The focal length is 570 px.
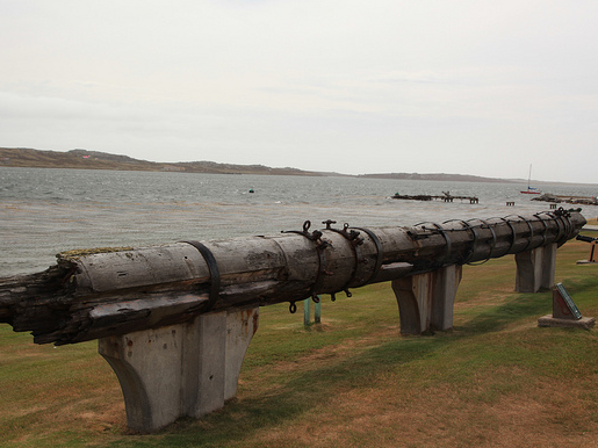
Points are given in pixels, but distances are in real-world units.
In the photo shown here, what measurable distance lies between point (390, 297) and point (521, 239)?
149 inches

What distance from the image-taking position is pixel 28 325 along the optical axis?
526 cm

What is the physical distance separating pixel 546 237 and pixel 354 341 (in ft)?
24.1

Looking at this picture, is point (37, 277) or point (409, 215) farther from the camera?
point (409, 215)

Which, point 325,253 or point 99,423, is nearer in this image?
point 99,423

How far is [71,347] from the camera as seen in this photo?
431 inches

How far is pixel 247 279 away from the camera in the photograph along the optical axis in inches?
270

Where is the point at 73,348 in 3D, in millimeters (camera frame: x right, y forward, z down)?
(-4342, 10792, 2408)

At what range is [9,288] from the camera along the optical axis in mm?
5142

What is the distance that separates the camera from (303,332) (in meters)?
11.3

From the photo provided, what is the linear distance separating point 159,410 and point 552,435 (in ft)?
13.8

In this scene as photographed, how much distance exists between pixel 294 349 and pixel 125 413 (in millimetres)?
3705

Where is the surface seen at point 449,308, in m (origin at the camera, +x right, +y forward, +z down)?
(2.94, 11.15, 1.64)

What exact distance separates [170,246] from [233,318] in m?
1.29

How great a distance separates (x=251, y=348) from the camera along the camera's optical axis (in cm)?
990

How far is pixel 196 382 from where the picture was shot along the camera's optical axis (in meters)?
6.57

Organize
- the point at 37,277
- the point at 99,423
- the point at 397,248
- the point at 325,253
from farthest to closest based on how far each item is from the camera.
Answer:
the point at 397,248 → the point at 325,253 → the point at 99,423 → the point at 37,277

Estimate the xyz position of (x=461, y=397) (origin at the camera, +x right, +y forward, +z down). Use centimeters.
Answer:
(200, 704, 214)

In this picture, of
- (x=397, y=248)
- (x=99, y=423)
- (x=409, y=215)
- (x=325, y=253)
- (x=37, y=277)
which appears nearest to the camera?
(x=37, y=277)

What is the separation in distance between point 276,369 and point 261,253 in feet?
8.18

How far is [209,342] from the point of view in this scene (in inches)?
261

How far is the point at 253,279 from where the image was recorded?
6.95 meters

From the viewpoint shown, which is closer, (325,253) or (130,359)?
(130,359)
